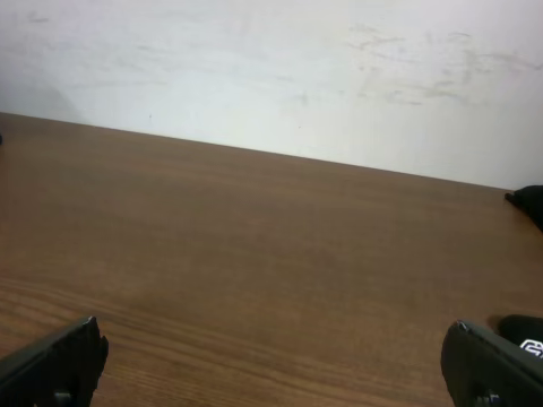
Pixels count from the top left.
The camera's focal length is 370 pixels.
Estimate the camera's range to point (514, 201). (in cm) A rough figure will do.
Roughly 54 cm from the viewpoint.
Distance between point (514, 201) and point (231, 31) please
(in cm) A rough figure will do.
Somewhere around 49 cm.
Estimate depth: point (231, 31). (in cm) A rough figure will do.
Close to 55 cm.
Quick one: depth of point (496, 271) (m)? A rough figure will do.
0.40 m, roughly.
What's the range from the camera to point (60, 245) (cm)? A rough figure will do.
About 38 cm from the camera.
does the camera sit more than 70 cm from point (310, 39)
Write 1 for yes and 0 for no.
0
